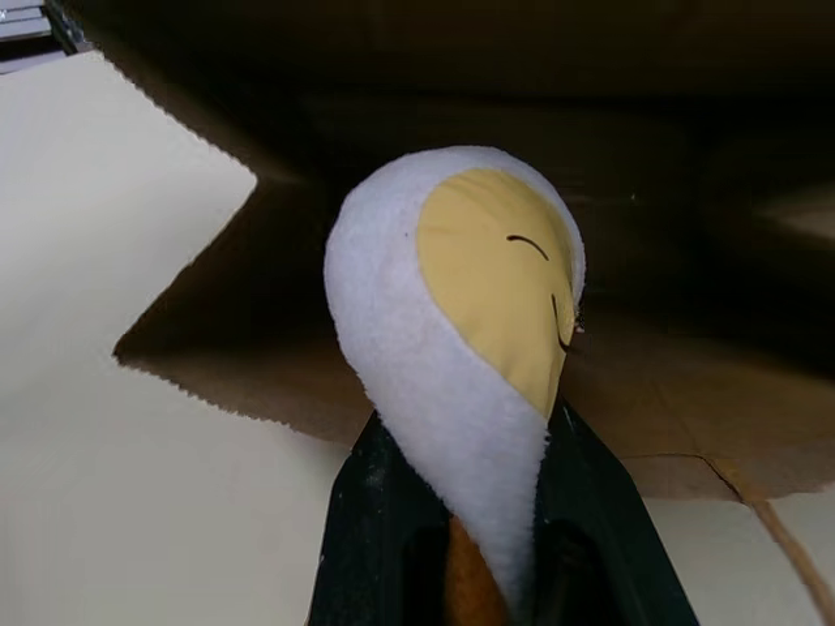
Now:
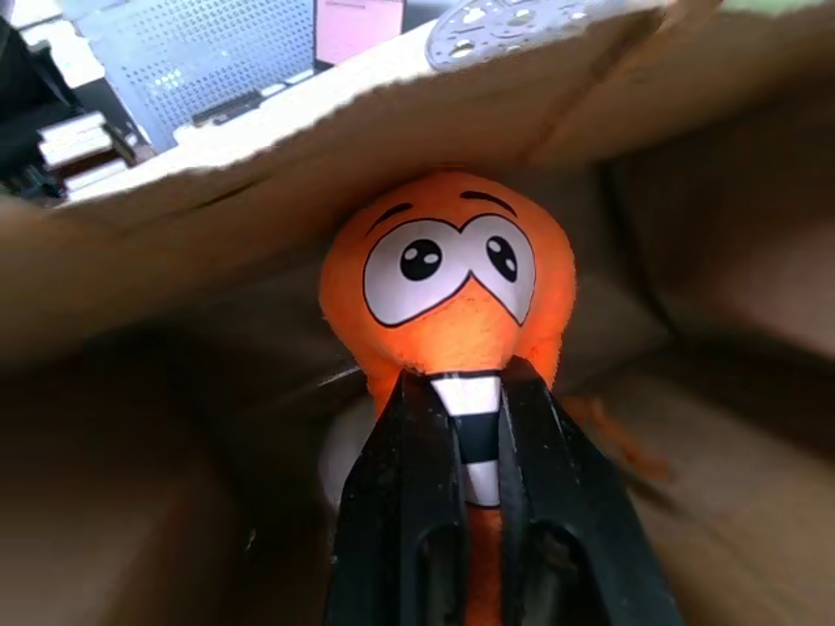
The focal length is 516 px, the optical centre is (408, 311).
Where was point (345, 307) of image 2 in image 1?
moved
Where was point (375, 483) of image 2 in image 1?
on the gripper
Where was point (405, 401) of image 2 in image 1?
on the gripper
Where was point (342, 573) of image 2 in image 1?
on the gripper
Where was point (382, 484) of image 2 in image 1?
on the gripper
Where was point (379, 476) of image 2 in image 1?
on the gripper
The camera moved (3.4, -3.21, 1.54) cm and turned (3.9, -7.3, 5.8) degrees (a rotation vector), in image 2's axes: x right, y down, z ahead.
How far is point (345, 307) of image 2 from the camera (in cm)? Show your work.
Same point in image 1: it moved, so can't triangulate
Estimated depth ≈ 10.2 cm
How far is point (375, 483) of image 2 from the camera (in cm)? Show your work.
Same point in image 1: it moves with the camera, so can't triangulate
Estimated depth ≈ 7.0 cm
